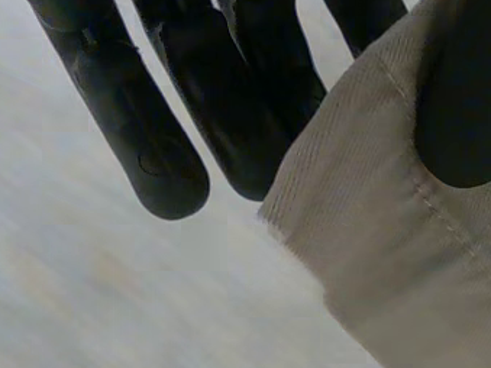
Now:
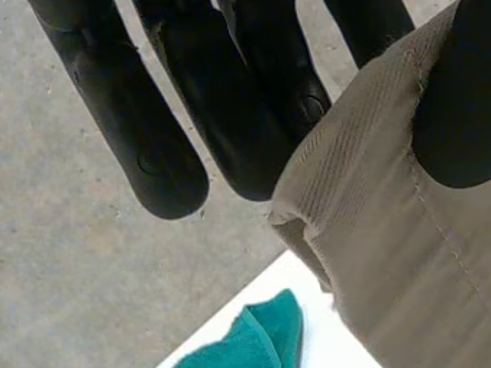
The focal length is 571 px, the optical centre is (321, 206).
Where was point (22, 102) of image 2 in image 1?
[166, 364]
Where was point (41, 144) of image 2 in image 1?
out of view
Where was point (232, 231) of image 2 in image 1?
out of view
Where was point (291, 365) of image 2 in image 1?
out of view
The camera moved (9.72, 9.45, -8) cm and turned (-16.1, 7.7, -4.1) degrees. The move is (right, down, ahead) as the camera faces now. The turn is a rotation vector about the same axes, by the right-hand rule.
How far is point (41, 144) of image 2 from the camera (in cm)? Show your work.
Match in image 1: out of view, so can't triangulate
Estimated depth ~ 59.9 cm
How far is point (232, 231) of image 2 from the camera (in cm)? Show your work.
Match in image 1: out of view, so can't triangulate
Estimated depth ~ 66.8 cm
